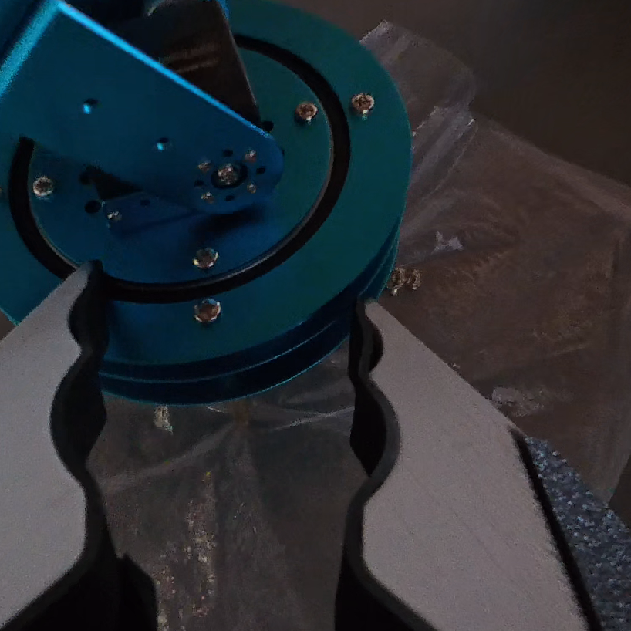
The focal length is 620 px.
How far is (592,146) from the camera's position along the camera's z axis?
0.265 metres

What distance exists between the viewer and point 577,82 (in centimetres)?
28.2

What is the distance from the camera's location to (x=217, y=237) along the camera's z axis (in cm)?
14.4

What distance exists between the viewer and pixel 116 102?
0.341 feet

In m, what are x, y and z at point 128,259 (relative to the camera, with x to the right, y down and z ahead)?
(-0.046, -0.013, 0.142)

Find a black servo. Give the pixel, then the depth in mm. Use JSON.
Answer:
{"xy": [199, 60], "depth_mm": 132}

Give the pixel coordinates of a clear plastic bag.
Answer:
(551,285)

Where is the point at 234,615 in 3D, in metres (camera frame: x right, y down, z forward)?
(-0.026, 0.088, 0.175)

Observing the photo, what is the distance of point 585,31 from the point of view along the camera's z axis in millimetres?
298

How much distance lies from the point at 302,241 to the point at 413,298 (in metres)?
0.092

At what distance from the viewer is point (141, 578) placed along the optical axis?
17.9 centimetres

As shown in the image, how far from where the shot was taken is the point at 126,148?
0.113m

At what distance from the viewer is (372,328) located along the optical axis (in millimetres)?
122
